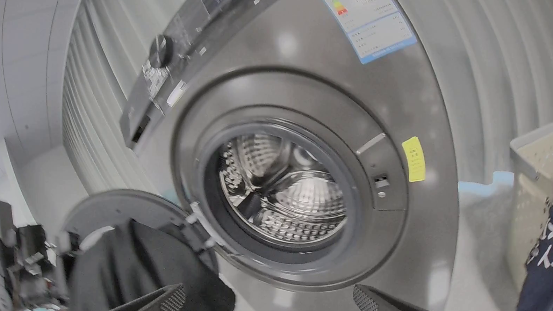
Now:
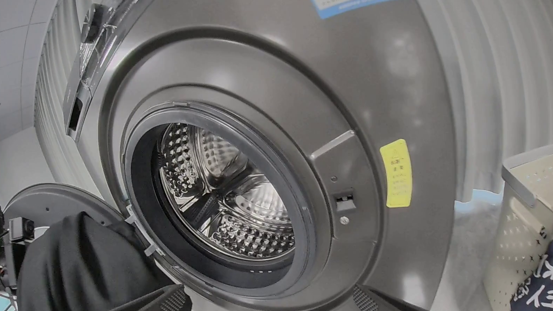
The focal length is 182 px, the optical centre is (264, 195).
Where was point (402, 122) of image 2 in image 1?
[415, 124]
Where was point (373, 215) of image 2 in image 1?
[401, 189]
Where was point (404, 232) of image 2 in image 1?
[424, 200]
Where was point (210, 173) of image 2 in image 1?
[253, 174]
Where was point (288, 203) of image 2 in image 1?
[342, 185]
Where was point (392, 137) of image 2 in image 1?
[409, 135]
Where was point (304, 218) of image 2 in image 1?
[354, 195]
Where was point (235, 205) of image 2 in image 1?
[275, 201]
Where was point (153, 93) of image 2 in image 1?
[229, 110]
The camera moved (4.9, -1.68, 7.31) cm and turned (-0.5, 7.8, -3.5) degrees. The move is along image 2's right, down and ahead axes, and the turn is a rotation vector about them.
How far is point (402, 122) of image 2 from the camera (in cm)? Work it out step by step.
Match in image 1: (415, 124)
Lens distortion: too large to triangulate
Depth by eye ≈ 10.1 cm
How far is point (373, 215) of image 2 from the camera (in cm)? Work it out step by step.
Match in image 1: (401, 189)
Lens distortion: too large to triangulate
Depth by eye ≈ 14.4 cm
